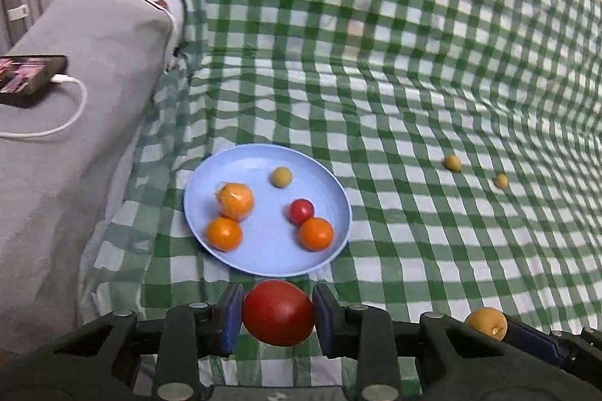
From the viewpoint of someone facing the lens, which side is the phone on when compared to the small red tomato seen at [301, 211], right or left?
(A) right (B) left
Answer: (A) right
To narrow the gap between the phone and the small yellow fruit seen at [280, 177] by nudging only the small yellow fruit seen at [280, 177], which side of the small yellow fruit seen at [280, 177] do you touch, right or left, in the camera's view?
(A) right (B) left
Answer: (A) right
